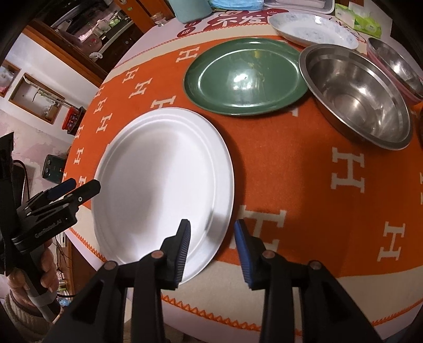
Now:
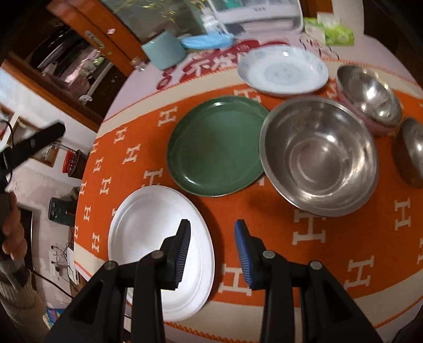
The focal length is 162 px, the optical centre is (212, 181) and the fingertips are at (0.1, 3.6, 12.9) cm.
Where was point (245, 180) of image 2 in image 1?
[276, 106]
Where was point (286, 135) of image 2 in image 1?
[320, 76]
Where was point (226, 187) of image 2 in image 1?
[253, 111]
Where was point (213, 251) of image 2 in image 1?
[233, 183]
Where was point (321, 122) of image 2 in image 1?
[354, 75]
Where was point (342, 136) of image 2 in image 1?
[374, 90]
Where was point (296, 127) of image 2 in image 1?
[330, 73]
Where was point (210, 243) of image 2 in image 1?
[231, 172]
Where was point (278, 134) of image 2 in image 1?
[313, 71]
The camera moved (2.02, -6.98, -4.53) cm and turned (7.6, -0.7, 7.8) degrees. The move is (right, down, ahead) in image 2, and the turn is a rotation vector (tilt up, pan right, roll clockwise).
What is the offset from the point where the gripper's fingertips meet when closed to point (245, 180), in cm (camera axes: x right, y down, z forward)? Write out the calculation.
Match in image 1: (276, 106)
Lens distortion: too large to triangulate
Estimated depth ≈ 20.7 cm
Right of the camera = (x - centre x) * depth / focal length = (245 - 212) * 20.7 / 162 = 4.2 cm
Down from the camera = (y - centre y) * depth / focal length = (180 - 181) * 20.7 / 162 = -0.1 cm
Offset = (right, down, depth) - fingertips = (4.2, -0.1, 20.7) - (0.1, 3.6, 12.9) = (4.1, -3.7, 7.8) cm
Between the fingers? no
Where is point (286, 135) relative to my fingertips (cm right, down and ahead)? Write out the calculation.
Match in image 1: (320, 76)
Lens distortion: too large to triangulate
Estimated depth ≈ 18.8 cm
Right of the camera ≈ 9.6 cm
Down from the camera ≈ -6.0 cm
Offset = (right, down, depth) - fingertips = (9.6, -6.0, 18.8) - (0.1, 3.6, 12.9) = (9.5, -9.6, 5.9) cm
Between the fingers? no
